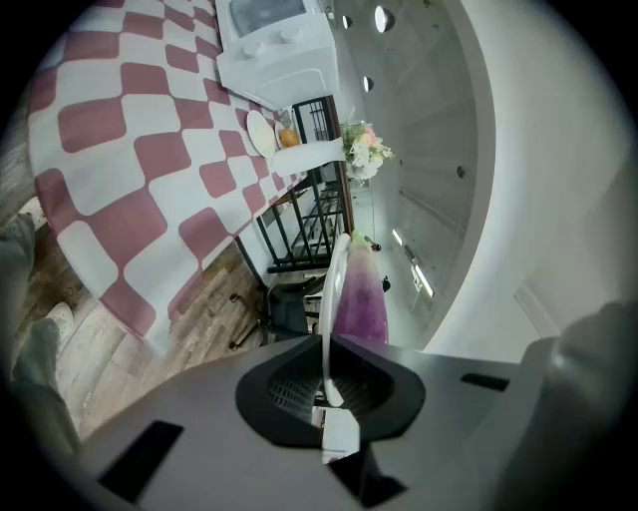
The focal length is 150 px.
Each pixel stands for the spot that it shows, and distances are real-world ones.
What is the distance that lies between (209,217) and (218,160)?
4.69 inches

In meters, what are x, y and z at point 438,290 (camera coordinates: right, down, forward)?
(2.937, 0.841, 3.168)

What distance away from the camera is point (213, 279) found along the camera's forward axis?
93.0cm

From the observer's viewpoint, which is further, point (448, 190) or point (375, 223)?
point (375, 223)

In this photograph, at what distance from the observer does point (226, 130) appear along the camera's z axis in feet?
0.765

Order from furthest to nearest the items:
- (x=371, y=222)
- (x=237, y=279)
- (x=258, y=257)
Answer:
1. (x=371, y=222)
2. (x=258, y=257)
3. (x=237, y=279)

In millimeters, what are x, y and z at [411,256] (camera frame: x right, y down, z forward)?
(2654, -11, 4032)

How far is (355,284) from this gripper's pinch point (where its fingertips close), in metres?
0.042

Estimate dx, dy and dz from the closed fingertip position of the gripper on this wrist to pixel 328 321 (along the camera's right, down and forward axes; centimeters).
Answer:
(-0.2, -0.5, -0.3)

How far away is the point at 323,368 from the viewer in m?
0.098

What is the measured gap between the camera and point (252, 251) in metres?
1.324

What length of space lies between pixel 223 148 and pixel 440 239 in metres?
4.060

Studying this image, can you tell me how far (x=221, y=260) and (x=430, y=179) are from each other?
4.354 metres

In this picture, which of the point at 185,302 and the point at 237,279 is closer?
the point at 185,302

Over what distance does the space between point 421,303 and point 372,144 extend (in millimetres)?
4564

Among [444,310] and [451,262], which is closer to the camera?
[444,310]

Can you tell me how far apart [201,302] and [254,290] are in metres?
0.551

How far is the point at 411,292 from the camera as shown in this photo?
13.858 ft

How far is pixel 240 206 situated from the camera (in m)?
0.289

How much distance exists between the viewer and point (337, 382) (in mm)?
92

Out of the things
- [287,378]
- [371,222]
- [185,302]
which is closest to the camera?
[287,378]

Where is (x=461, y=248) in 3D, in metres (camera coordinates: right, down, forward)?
(2.748, -0.183, 2.318)

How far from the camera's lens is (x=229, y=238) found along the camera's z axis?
0.832 ft

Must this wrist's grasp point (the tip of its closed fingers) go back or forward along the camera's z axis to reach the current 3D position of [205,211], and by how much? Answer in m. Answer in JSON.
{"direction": "forward", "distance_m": 0.093}

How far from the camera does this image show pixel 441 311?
1731 millimetres

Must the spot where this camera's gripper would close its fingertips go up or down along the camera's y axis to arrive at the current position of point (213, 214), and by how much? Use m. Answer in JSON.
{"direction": "up", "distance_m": 0.127}

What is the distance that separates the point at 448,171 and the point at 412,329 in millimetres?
4136
